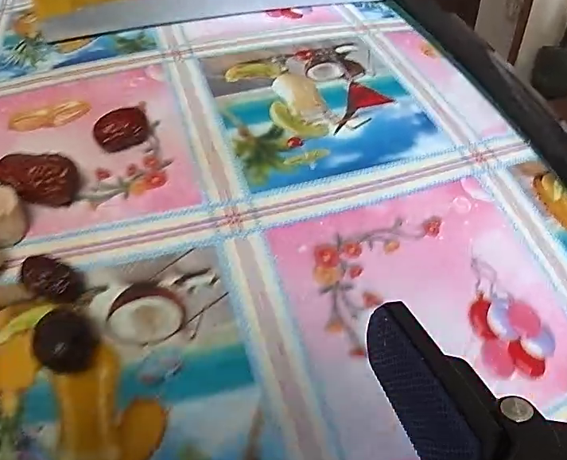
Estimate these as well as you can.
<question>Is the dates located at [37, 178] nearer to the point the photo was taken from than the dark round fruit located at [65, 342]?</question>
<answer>No</answer>
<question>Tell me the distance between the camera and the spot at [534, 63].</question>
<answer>1.19 meters</answer>
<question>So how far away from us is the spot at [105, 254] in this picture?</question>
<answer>0.21 meters</answer>
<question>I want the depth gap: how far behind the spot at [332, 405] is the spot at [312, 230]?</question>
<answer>0.05 meters</answer>
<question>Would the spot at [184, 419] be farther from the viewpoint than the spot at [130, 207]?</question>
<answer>No</answer>
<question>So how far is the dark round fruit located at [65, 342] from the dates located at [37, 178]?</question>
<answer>0.09 meters</answer>
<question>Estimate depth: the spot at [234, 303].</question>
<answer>0.20 meters</answer>
